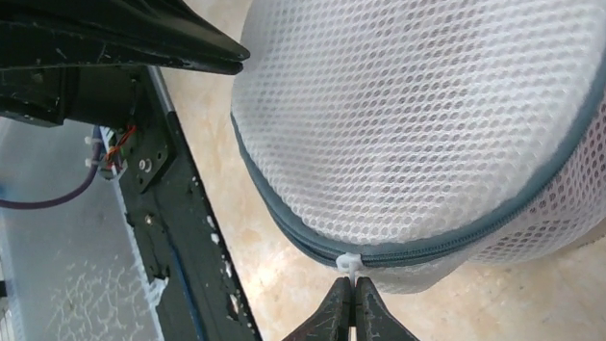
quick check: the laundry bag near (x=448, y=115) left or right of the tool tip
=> right
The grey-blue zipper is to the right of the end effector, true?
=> yes
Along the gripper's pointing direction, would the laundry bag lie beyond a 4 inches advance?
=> no
